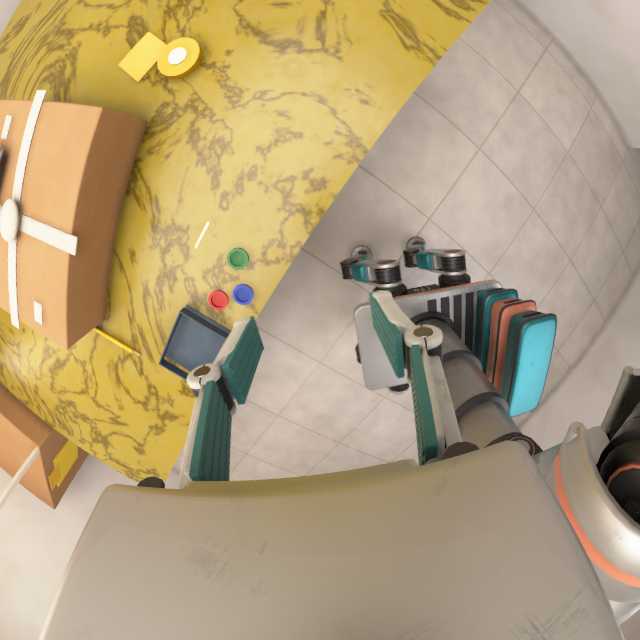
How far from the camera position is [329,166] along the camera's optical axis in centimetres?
50.2

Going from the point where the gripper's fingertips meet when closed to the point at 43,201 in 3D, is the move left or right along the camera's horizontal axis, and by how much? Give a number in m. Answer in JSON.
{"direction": "left", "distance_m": 0.499}

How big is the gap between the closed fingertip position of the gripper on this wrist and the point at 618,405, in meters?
0.309

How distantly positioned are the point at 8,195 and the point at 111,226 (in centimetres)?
26.5

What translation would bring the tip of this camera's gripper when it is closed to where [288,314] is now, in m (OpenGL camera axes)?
(-0.149, 0.035, -1.264)

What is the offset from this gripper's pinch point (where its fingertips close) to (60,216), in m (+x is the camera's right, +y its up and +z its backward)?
(-0.452, 0.190, -0.190)

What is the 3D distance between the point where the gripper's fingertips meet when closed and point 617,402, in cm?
30.6

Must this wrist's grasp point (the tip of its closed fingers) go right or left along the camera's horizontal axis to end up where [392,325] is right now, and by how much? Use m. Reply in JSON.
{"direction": "right", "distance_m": 0.037}

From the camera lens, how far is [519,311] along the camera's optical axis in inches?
25.40

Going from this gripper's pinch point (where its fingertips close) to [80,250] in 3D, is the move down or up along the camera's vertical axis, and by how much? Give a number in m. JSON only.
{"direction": "up", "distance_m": 0.138}

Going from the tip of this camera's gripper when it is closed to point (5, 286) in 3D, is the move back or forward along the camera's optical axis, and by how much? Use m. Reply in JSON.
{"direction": "forward", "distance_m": 0.232}

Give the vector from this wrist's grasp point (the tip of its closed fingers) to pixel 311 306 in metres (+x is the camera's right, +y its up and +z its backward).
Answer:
(-0.037, 0.072, -1.250)

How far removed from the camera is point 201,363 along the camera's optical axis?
0.666m

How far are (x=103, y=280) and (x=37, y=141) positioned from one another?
0.347 metres

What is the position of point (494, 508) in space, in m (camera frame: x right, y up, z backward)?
(0.028, -0.030, -0.035)

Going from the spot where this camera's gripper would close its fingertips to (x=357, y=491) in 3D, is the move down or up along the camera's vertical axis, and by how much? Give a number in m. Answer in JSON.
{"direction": "down", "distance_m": 0.022}

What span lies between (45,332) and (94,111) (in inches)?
17.99

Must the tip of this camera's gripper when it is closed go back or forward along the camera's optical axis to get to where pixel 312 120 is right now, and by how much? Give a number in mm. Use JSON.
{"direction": "forward", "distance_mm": 292}

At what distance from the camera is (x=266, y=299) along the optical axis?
60.8 cm

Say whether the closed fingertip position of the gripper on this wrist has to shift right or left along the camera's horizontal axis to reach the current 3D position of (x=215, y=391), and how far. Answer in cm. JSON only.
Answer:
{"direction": "left", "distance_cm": 4.1}
